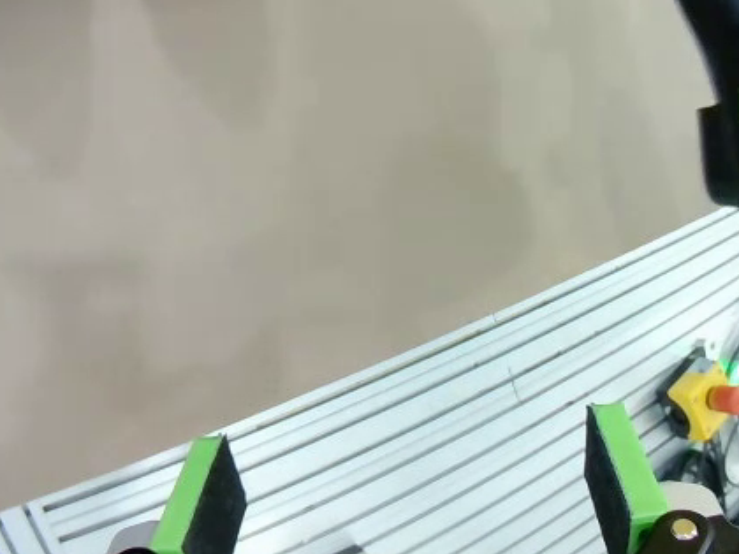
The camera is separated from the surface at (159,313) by 15.3 inches.
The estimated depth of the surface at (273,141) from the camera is 16.4 inches.
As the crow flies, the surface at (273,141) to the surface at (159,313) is 5.3 inches.
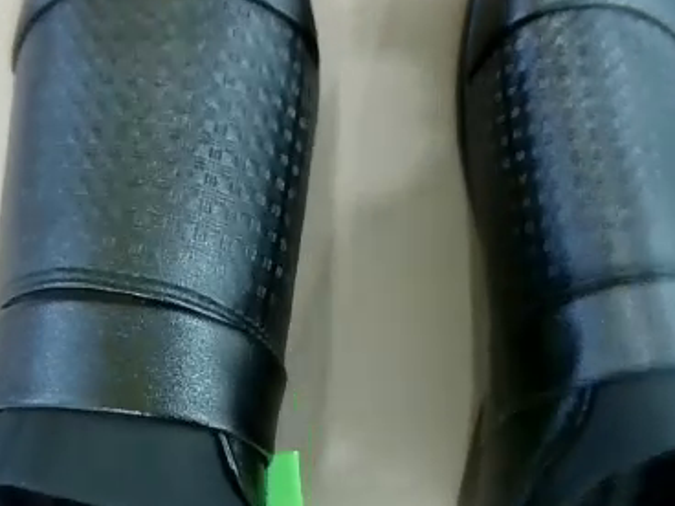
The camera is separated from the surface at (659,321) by 5.8 inches.
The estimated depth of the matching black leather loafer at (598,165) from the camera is 6.4 inches.
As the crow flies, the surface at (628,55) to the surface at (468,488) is 6.7 inches.
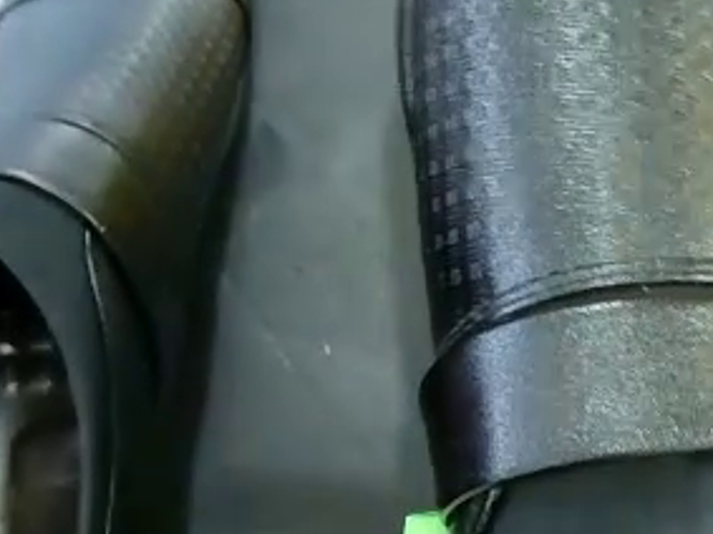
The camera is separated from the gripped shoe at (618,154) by 4.5 inches.
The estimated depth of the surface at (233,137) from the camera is 10.8 inches.
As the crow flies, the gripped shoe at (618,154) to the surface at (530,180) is 0.5 inches.
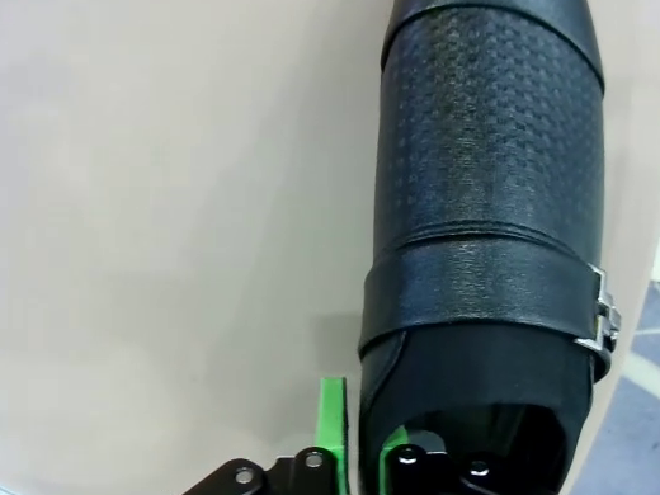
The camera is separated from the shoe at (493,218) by 4.5 inches.
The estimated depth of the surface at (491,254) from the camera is 4.4 inches.
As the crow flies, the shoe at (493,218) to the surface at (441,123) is 1.2 inches.
